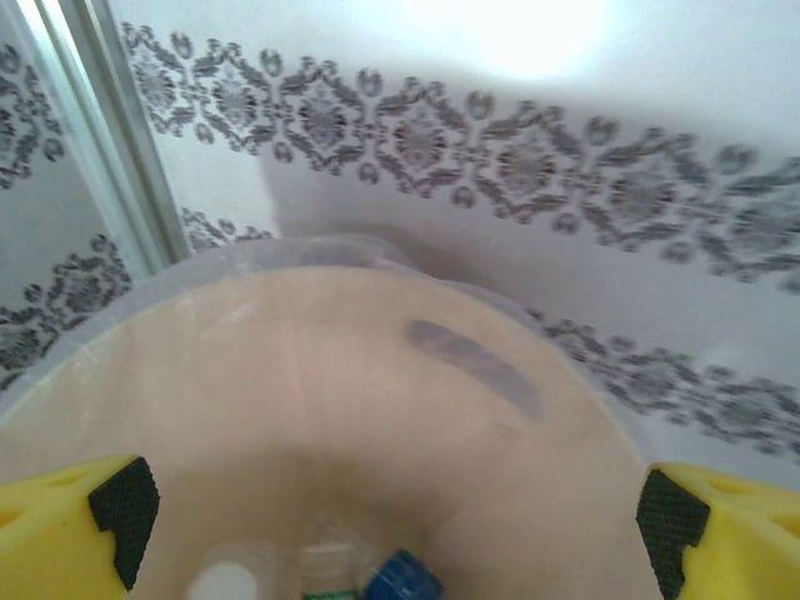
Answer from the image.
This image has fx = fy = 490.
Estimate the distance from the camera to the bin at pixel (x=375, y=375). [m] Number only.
0.31
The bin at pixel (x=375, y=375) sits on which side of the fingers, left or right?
left
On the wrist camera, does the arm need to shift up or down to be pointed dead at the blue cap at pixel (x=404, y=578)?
down
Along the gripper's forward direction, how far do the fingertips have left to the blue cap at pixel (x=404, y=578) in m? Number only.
0.18
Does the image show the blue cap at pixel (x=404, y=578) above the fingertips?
no
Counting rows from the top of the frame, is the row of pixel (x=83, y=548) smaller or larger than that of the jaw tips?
larger
